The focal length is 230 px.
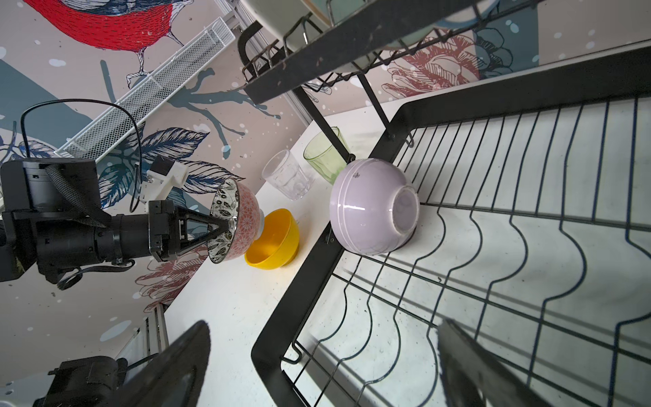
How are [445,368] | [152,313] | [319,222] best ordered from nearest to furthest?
[445,368] < [319,222] < [152,313]

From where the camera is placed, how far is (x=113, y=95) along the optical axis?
53.9 centimetres

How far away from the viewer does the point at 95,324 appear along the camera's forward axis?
57.1 cm

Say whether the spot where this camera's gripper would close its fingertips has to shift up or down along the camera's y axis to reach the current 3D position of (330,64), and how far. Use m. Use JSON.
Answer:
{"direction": "up", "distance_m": 0.122}

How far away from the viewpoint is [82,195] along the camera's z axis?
10.57 inches

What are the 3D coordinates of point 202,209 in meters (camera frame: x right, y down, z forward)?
(-0.370, 0.025, 0.691)

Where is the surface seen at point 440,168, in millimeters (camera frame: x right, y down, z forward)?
(168, -43, 329)

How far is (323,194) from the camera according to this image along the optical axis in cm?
49.2

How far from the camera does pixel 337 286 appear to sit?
12.71 inches

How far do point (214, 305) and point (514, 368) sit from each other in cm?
49.6

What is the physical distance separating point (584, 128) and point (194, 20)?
82.7cm

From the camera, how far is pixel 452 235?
26.3 centimetres

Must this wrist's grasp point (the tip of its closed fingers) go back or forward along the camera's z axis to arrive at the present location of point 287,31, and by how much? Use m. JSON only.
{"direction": "forward", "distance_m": 0.054}

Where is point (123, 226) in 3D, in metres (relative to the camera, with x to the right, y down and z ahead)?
(-0.263, 0.032, 0.298)

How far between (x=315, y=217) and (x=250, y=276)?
17.7cm

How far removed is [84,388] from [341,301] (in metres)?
0.366

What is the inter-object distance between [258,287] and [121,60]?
0.597 m

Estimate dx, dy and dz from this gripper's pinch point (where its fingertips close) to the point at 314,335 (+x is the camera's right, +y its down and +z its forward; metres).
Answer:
(-0.012, 0.116, 0.205)

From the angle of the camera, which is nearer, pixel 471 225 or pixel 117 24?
pixel 471 225

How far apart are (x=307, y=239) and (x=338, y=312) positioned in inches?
6.28

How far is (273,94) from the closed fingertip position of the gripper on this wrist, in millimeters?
160

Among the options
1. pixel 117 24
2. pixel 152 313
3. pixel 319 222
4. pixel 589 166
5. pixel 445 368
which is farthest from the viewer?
pixel 152 313

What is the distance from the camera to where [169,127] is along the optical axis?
0.617m

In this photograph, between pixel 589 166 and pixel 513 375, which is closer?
pixel 513 375

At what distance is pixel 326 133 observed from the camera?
0.277m

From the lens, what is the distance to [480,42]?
41.1 cm
